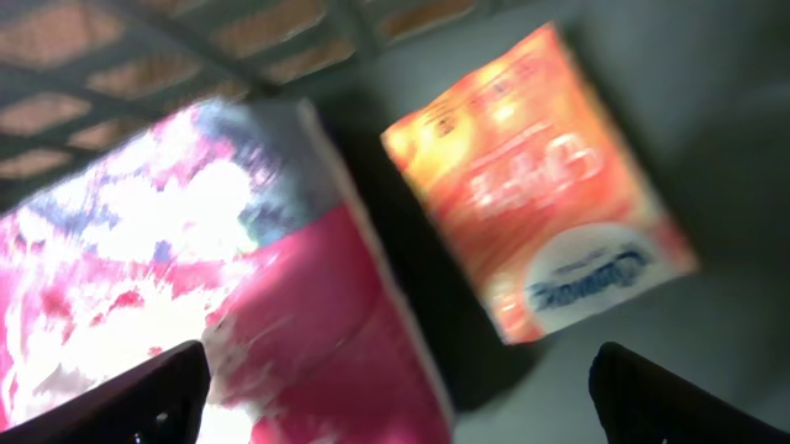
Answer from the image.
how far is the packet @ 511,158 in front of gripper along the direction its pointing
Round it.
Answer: 3 cm
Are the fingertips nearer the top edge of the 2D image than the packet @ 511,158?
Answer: No
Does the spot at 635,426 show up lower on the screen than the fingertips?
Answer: Yes
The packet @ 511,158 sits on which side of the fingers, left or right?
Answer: Right
